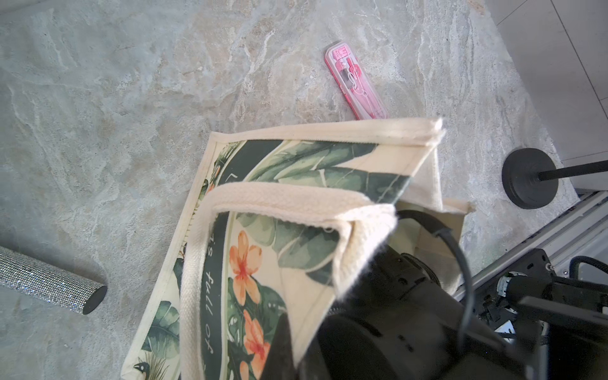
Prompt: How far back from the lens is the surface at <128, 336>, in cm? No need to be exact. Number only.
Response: 31

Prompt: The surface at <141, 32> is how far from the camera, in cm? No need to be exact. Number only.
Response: 34

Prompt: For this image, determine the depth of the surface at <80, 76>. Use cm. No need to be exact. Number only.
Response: 32

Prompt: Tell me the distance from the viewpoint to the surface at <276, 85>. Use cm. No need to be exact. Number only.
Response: 37

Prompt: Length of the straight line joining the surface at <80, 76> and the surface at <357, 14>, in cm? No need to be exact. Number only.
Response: 48

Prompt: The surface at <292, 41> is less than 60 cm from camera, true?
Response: Yes.

